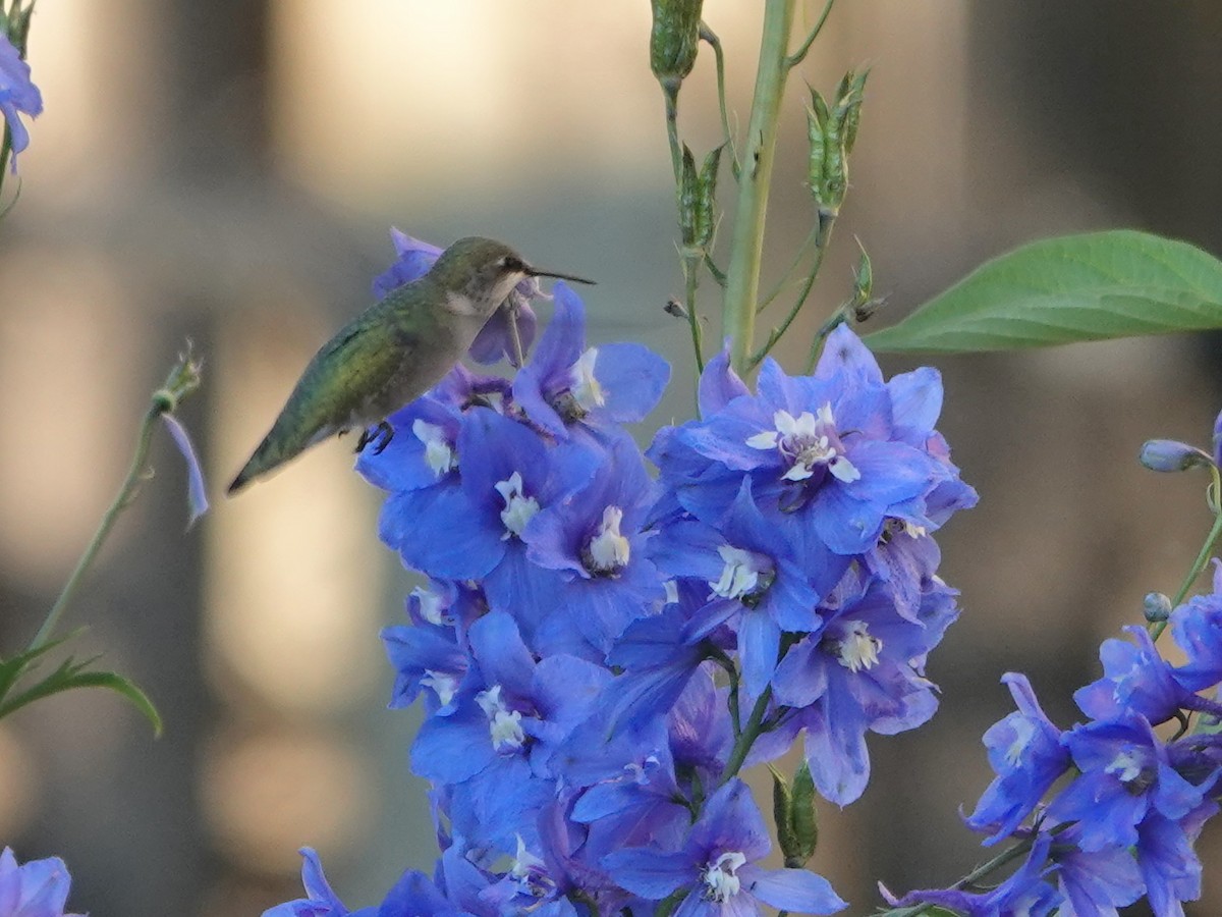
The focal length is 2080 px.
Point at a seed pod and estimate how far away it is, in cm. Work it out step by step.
Position in the image: (707, 200)
Endpoints: (702, 249), (715, 147)
Size in pixels = √((715 − 702)² + (249 − 147)²) = 103 px
Actual size ≈ 2.0 cm
Distance from the camera = focal length × actual size ÷ size in pixels = 2080 × 2.0 ÷ 103 = 40.4 cm
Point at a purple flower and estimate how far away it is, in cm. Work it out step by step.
Position in the image: (819, 451)
Endpoints: (653, 446), (953, 466)
Size in pixels = √((953 − 653)² + (466 − 446)²) = 301 px
Actual size ≈ 5.3 cm
Distance from the camera = focal length × actual size ÷ size in pixels = 2080 × 5.3 ÷ 301 = 36.6 cm
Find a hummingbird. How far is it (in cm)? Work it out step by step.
Position in the image: (392, 354)
Endpoints: (228, 488), (517, 253)
Size in pixels = √((517 − 228)² + (488 − 253)²) = 372 px
Actual size ≈ 8.0 cm
Distance from the camera = focal length × actual size ÷ size in pixels = 2080 × 8.0 ÷ 372 = 44.7 cm
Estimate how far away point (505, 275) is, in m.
0.46
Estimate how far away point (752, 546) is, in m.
0.36
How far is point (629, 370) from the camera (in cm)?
41.6
